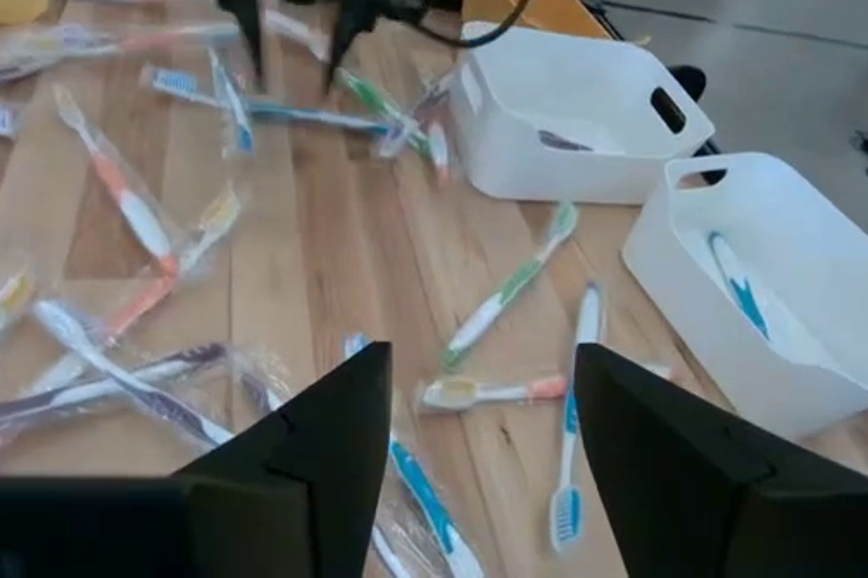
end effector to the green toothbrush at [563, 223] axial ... 323 millimeters
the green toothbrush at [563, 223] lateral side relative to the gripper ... right
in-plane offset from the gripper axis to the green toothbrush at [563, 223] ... right: 90 millimeters, down: 62 millimeters
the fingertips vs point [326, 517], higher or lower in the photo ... higher
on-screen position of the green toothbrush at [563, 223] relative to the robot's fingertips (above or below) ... above
